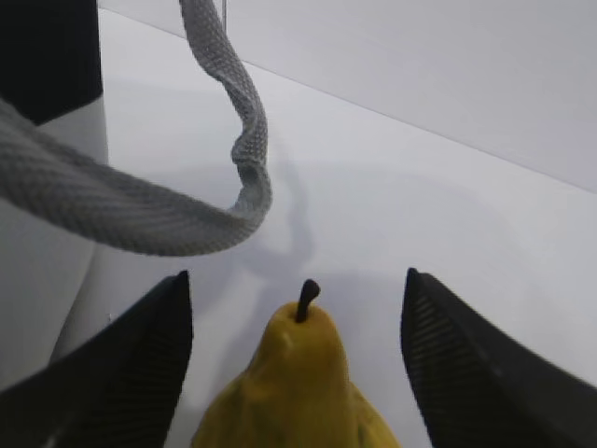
d(the surface at (222, 77), the surface at (382, 172)):
22.0 centimetres
depth to the surface at (382, 172):
35.0 centimetres
depth order the surface at (95, 230) vs the surface at (182, 137) - farther:
the surface at (182, 137)
the surface at (381, 356) camera depth:
21.8 centimetres
the surface at (137, 341) distance from lens:
8.5 centimetres
